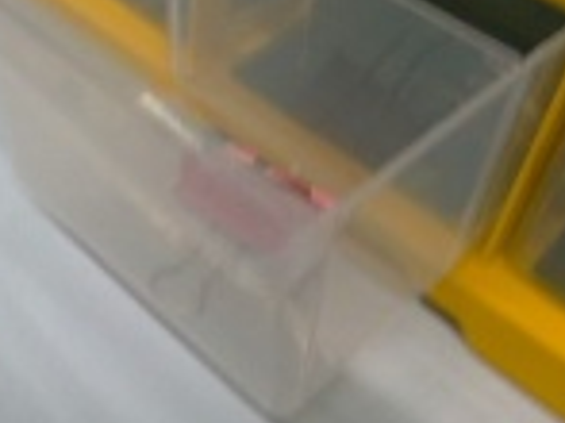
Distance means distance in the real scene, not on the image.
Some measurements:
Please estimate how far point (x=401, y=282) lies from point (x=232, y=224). 7.3 cm.
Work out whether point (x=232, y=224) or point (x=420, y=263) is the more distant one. Point (x=420, y=263).
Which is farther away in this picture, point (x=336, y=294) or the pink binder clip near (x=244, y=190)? Point (x=336, y=294).
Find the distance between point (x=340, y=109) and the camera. 23.0 cm.
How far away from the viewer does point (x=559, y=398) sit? 23.5 cm.
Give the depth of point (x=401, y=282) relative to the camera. 20.9 cm.
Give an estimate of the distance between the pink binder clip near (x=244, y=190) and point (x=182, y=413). 10.5 cm.
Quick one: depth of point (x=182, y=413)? 22.8 cm.
